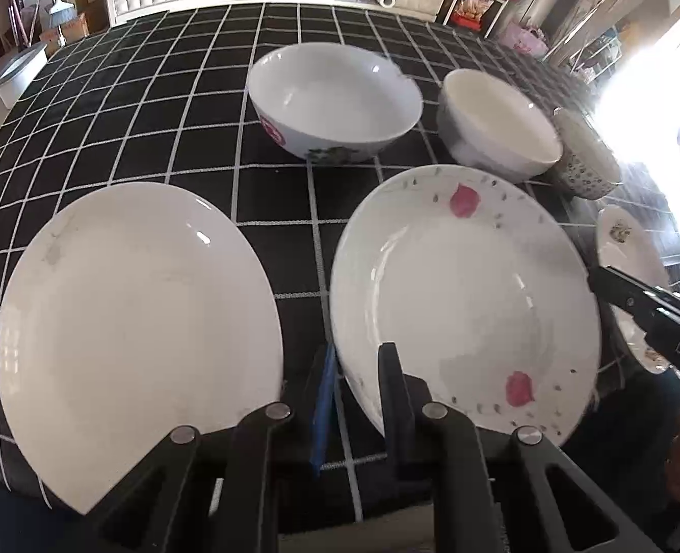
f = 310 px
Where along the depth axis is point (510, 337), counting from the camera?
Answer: About 17.3 centimetres
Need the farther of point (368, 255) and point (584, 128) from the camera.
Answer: Point (584, 128)
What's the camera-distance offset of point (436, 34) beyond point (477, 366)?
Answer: About 18.9 centimetres
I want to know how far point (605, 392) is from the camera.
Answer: About 17.9 centimetres
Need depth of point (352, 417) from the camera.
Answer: About 15.1 centimetres
